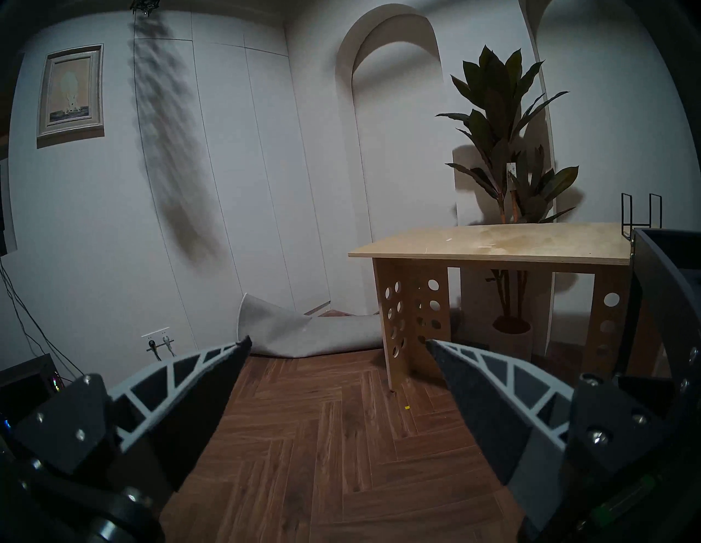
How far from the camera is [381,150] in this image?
1.906 metres

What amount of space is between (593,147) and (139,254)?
8.044 ft

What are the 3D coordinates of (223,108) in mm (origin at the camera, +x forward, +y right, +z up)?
(1636, -813, 1077)

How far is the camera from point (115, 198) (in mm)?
1248

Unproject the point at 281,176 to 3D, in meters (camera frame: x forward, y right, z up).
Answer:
(2.012, -0.492, 0.723)

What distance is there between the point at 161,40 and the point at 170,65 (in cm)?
19.4

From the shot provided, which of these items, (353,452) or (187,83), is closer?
(353,452)

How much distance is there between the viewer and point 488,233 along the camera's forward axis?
3.510ft

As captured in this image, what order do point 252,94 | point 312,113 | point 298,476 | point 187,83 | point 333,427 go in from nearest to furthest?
point 298,476 → point 333,427 → point 187,83 → point 252,94 → point 312,113

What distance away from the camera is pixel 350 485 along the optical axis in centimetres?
86.3

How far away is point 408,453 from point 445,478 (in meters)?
0.172

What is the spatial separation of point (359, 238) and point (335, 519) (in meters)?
1.723

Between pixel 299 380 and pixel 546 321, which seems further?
pixel 299 380

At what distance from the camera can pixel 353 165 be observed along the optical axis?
6.507 feet

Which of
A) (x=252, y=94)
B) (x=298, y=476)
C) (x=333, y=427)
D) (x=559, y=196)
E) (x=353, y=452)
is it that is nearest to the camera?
(x=298, y=476)

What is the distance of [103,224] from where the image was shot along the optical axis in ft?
3.990

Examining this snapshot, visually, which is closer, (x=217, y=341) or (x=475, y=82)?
(x=475, y=82)

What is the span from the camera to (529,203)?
43.40 inches

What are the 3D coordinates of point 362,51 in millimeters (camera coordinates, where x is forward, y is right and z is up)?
(1756, 131, 1597)

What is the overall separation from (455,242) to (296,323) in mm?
1258

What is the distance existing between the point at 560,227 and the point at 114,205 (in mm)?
2124

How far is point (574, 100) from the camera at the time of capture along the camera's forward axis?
1.056 m

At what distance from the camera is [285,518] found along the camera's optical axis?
76.0 cm
